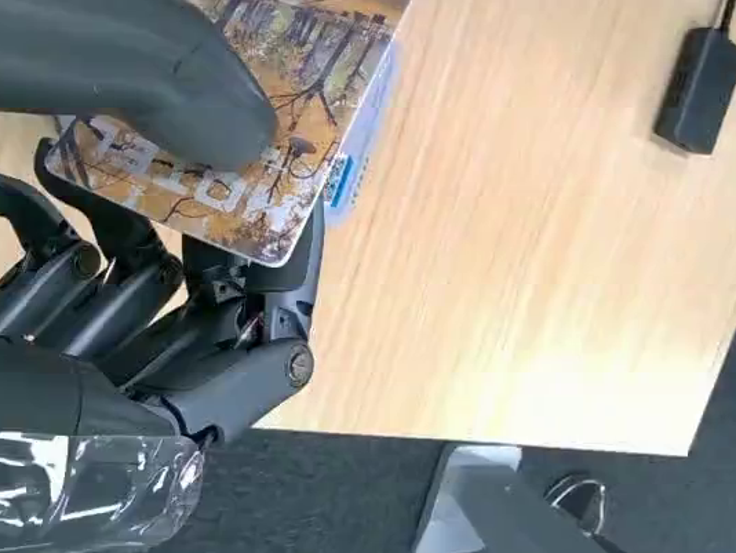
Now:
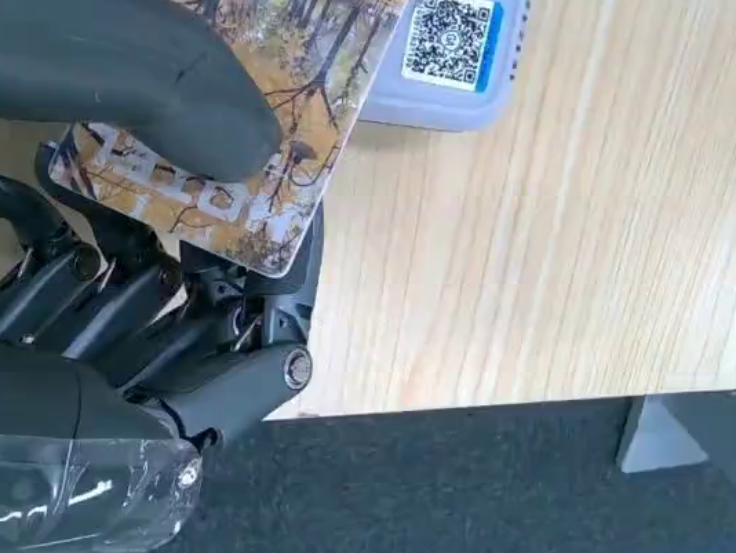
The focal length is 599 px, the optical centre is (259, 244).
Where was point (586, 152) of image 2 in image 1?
[403, 252]
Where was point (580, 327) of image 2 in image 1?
[390, 376]
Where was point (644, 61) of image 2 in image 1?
[442, 199]
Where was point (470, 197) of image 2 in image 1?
[328, 270]
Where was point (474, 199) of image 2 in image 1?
[330, 271]
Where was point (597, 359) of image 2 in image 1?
[399, 402]
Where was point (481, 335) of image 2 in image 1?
[324, 372]
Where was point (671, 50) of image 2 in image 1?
[458, 196]
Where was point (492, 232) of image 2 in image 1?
[339, 297]
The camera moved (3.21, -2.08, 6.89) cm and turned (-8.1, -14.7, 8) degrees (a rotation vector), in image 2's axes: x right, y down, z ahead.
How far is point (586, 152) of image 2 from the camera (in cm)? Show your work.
In image 1: (403, 252)
Lens distortion: small
Without the rotation = (403, 252) rotated by (8.1, 14.7, -8) degrees = (576, 129)
Shift in y = 129 - 152 = -23 px
Pixels from centre = 129 - 244 = -115 px
Depth = (focal length * move down - pixels from centre * move ahead) / shift = (599 * (-2.08) - (-115) * 6.89) / (-23) = (-1245.92 - (-792.35)) / (-23) = -453.57 / (-23) = 19.7 cm
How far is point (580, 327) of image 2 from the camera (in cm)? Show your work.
In image 1: (390, 376)
Lens distortion: small
Without the rotation = (390, 376) rotated by (8.1, 14.7, -8) degrees = (573, 266)
Shift in y = 266 - 327 = -61 px
Pixels from centre = 266 - 244 = 22 px
Depth = (focal length * move down - pixels from centre * move ahead) / shift = (599 * (-2.08) - 22 * 6.89) / (-61) = (-1245.92 - 151.58) / (-61) = -1397.5 / (-61) = 22.9 cm
